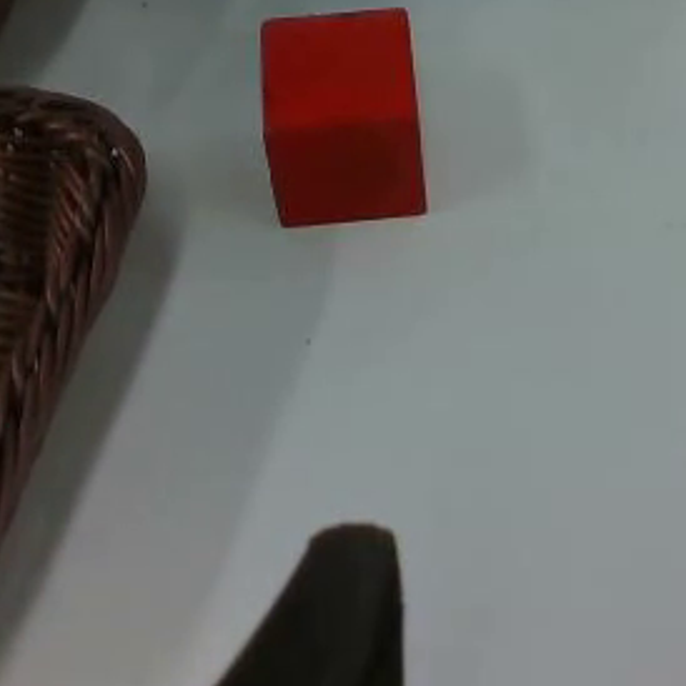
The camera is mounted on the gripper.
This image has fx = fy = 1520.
the red cube depth from viewpoint	475 mm
breadth of the red cube	47 mm
the red cube estimated length	66 mm
